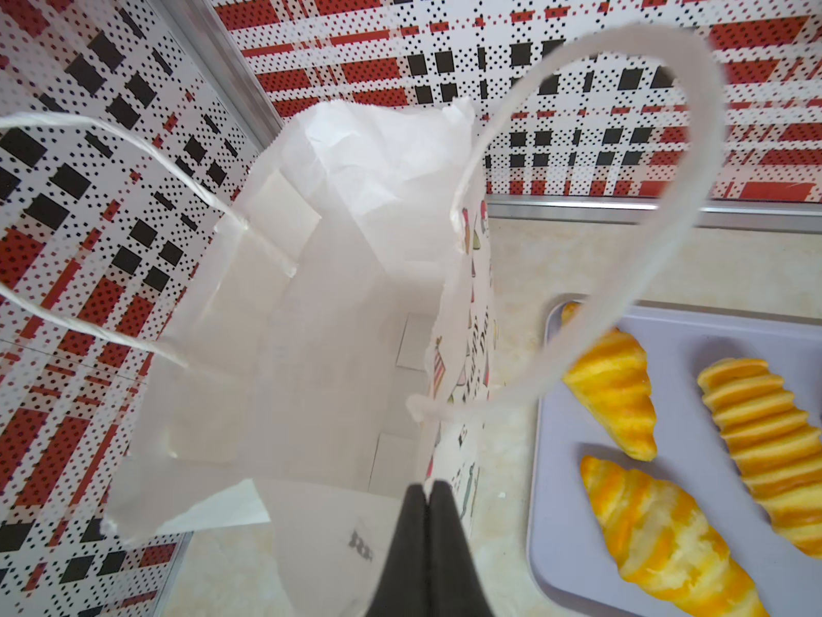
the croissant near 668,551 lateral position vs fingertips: right: 7.1 in
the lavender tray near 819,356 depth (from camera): 13.0 in
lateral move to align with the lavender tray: right: 14.8 in
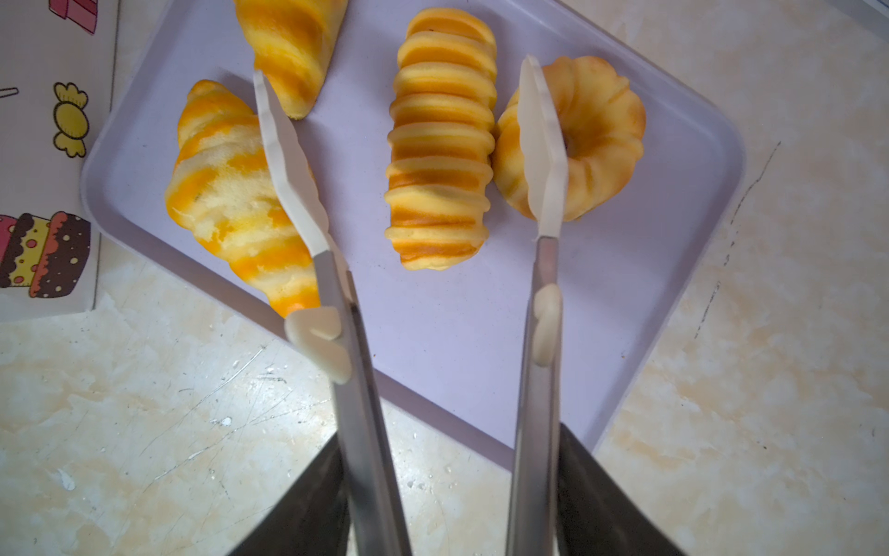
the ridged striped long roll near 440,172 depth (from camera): 7.3 in
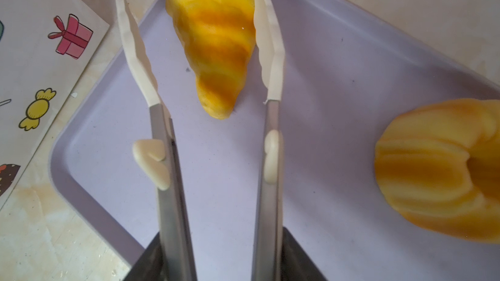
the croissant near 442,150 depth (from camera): 4.8 in
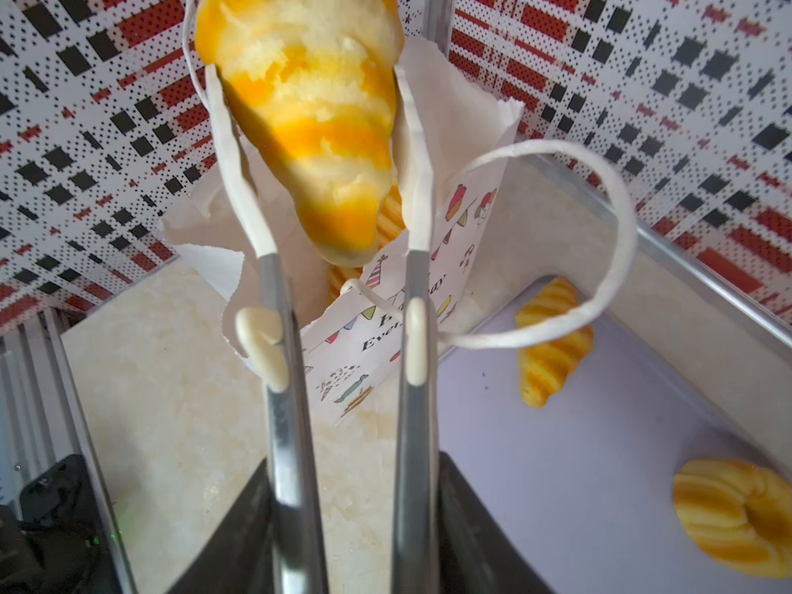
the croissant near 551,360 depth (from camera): 14.3 in
